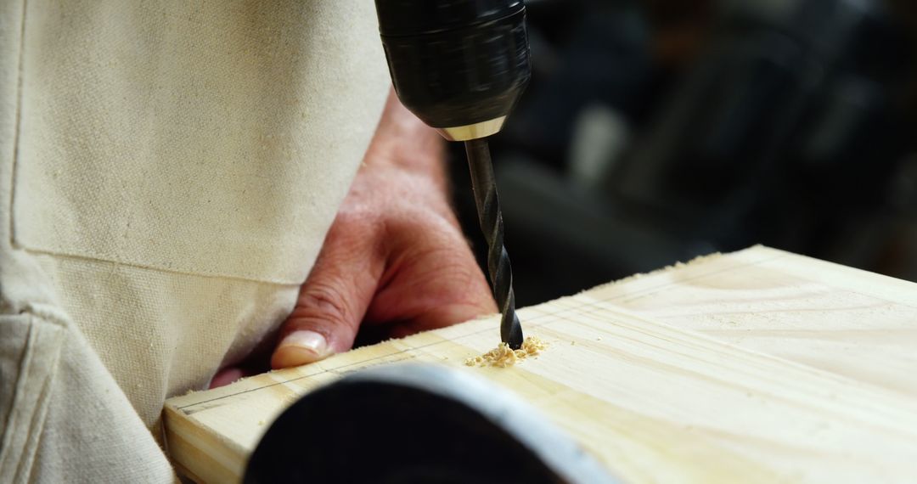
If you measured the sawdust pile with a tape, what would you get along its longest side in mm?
The physical length of the sawdust pile comes to roughly 32 mm.

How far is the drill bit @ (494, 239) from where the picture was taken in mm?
The z-distance from the camera to the drill bit @ (494, 239) is 479 mm.

